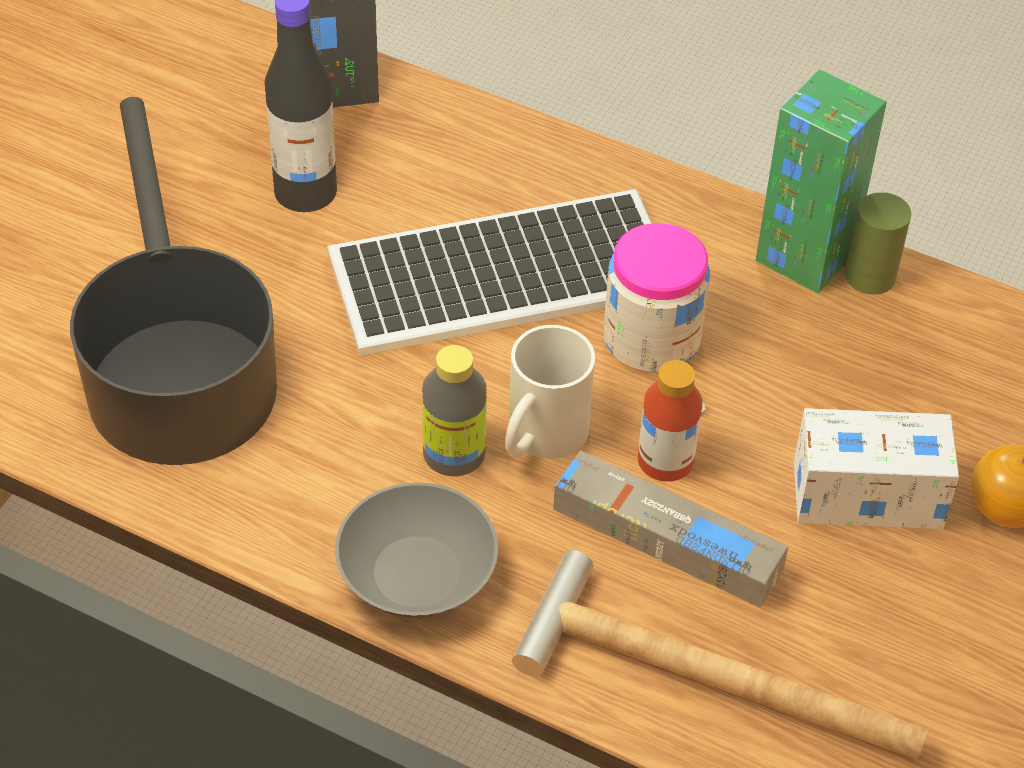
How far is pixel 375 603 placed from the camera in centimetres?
165.8

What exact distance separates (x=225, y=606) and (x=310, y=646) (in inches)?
4.84

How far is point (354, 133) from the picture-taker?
2059 millimetres

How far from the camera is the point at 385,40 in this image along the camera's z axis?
3.299m

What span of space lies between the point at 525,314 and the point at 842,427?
0.319 m

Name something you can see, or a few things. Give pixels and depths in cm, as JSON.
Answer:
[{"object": "cylinder", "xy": [877, 243], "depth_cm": 188.6}, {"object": "keyboard", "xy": [482, 271], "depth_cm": 192.1}]

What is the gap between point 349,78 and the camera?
205.7 cm

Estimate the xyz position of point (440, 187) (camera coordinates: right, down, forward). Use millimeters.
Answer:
(-69, -188, 2014)

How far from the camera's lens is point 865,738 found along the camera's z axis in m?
1.617

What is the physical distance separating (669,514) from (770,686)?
17.3cm

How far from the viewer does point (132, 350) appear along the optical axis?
186.6cm

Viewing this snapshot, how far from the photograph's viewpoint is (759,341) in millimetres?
1896

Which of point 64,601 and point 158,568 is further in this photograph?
point 158,568

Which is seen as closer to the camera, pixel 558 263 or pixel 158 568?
pixel 558 263

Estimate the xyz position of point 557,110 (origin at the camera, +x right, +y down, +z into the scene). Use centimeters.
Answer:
(6.9, -41.7, 320.4)

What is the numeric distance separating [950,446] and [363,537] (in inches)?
19.24

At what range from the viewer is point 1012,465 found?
5.675ft

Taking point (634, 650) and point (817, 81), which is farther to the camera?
point (817, 81)
